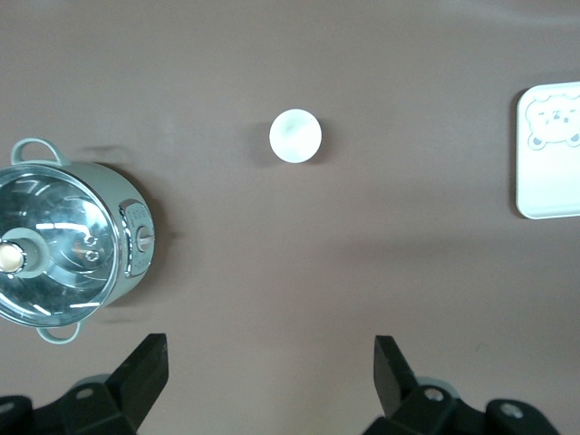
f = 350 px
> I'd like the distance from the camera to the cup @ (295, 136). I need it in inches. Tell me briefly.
The cup @ (295, 136) lies at roughly 21.9 in from the camera.
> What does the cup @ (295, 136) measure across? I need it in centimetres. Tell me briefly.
The span of the cup @ (295, 136) from edge to edge is 8.1 cm.
